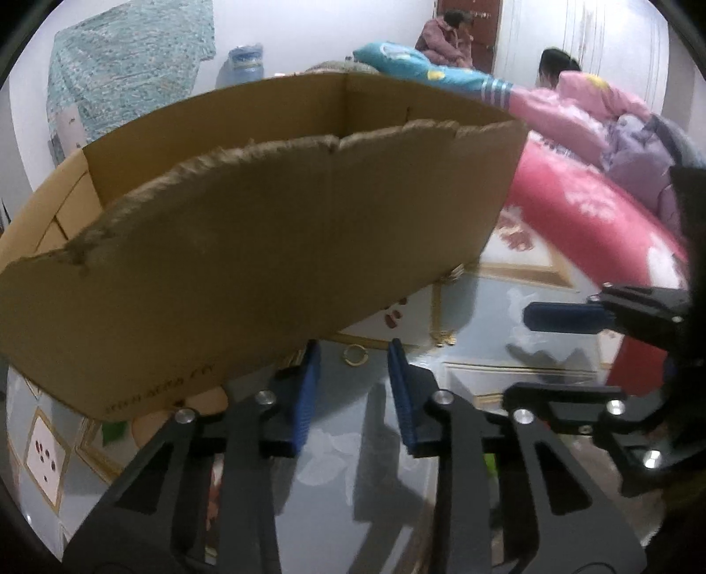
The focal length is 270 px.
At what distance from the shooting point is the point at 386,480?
0.098 meters

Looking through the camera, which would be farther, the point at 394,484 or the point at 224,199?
the point at 394,484

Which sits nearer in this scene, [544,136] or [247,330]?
[247,330]

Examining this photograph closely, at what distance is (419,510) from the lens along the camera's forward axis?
0.286 ft

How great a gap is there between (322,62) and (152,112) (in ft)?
2.517

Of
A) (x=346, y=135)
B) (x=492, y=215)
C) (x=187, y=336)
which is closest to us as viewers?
(x=187, y=336)

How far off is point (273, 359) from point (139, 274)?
0.088 meters

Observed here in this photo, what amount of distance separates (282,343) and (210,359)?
3.7cm

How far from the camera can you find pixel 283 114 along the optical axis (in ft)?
0.776

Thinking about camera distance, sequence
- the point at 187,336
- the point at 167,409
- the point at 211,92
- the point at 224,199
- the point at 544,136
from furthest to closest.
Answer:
1. the point at 544,136
2. the point at 211,92
3. the point at 167,409
4. the point at 187,336
5. the point at 224,199

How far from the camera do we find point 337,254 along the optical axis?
0.346 ft

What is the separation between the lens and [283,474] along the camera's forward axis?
0.097 m

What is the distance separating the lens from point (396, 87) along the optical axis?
19.4 cm

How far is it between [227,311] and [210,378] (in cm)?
5.0

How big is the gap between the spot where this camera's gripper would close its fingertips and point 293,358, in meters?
0.035

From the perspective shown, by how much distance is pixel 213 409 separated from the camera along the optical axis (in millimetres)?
115

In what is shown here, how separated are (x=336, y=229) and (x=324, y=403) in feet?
0.277

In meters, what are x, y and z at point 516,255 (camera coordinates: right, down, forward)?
(0.139, -0.022, 0.204)

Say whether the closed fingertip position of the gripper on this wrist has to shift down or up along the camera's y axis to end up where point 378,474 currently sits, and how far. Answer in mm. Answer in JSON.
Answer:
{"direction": "down", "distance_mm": 53}

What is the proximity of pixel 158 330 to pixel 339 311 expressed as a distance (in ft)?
0.287

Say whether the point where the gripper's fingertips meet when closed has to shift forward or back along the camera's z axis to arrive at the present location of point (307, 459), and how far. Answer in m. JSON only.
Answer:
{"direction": "back", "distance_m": 0.027}

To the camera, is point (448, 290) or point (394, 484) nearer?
point (394, 484)

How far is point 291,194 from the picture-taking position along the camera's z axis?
74mm

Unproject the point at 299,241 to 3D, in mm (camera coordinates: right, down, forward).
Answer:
(-19, -13, 89)

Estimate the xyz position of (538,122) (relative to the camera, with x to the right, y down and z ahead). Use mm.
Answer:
(430, -371, 446)

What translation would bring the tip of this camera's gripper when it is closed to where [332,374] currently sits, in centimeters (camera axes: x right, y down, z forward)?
(-1.1, 1.4, 0.4)

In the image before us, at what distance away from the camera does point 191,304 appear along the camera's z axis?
0.080 meters
